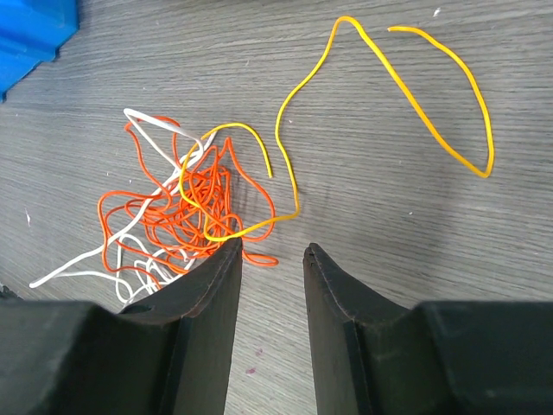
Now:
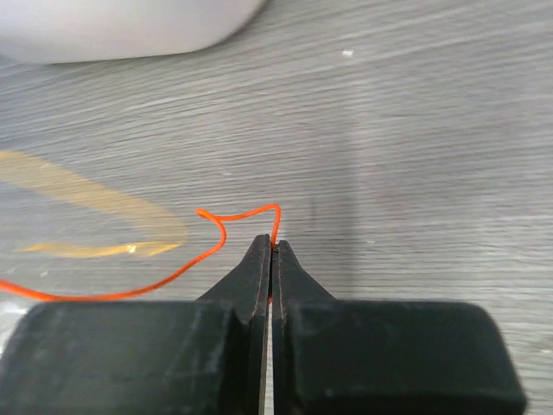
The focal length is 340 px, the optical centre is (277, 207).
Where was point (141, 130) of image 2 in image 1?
[223, 68]
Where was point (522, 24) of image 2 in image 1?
out of view
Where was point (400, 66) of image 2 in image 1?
[491, 33]
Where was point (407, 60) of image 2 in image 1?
[501, 27]
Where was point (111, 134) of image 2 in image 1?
[198, 68]
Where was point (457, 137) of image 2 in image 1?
[534, 121]
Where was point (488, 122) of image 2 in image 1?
out of view
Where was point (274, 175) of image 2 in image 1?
[333, 130]
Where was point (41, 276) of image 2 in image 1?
[128, 182]
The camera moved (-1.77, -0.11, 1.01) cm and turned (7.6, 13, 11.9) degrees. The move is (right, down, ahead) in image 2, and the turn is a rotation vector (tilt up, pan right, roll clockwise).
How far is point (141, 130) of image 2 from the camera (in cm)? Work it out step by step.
In image 1: (223, 68)
Lens distortion: small
With the camera's turn undone = (223, 68) rotated by (-7.6, -13, -11.9) degrees = (120, 132)
Disparity in x = 120 - 141 = -21 px
Pixels from centre = 120 - 277 = -157 px
Depth = (focal length * move right - pixels from centre * move ahead) / disparity = (340 * (-1.77) - (-157) * 1.01) / (-21) = (-601.8 - (-158.57)) / (-21) = -443.23 / (-21) = 21.1 cm
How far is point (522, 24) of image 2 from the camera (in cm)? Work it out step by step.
In image 1: out of view, so can't triangulate
Estimated depth ≈ 14.9 cm
